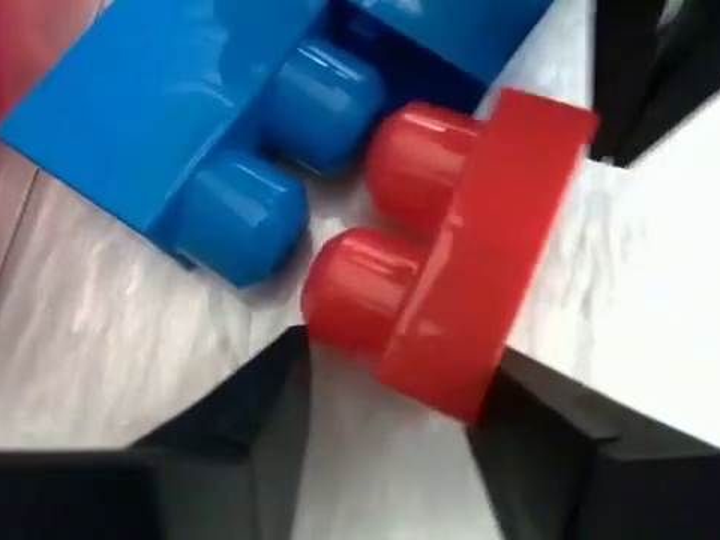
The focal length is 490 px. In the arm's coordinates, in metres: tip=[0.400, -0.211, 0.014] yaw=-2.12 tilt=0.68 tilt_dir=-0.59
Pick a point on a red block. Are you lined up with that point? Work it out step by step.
Red block: pixel (476, 242)
Where the gripper would land if it went straight down: (378, 349)
Error right in the image ~ 0.012 m
Error up in the image ~ 0.013 m
Image right, in the arm's axes = (cos(yaw), sin(yaw)) = (cos(-2.12), sin(-2.12)) = (-0.522, -0.853)
Image up, in the arm's axes = (-sin(yaw), cos(yaw)) = (0.853, -0.522)
Move = error right * image right + error up * image up = 0.012 * (-0.522, -0.853) + 0.013 * (0.853, -0.522) = (0.005, -0.017) m
New position = tip + move = (0.400, -0.211) + (0.005, -0.017) = (0.405, -0.228) m
Length of the move = sqrt(0.005**2 + (-0.017)**2) = 0.018 m
Lined up (within 0.02 m)? 0.018 < 0.02, so yes
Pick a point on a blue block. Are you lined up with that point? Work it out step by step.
Blue block: pixel (215, 105)
Where the gripper would land if it went straight down: (378, 349)
Error right in the image ~ -0.036 m
Error up in the image ~ 0.045 m
Image right, in the arm's axes = (cos(yaw), sin(yaw)) = (cos(-2.12), sin(-2.12)) = (-0.522, -0.853)
Image up, in the arm's axes = (-sin(yaw), cos(yaw)) = (0.853, -0.522)
Move = error right * image right + error up * image up = -0.036 * (-0.522, -0.853) + 0.045 * (0.853, -0.522) = (0.057, 0.007) m
New position = tip + move = (0.400, -0.211) + (0.057, 0.007) = (0.457, -0.204) m
Length of the move = sqrt(0.057**2 + 0.007**2) = 0.057 m
Lined up (within 0.02 m)? 0.057 >= 0.02, so no
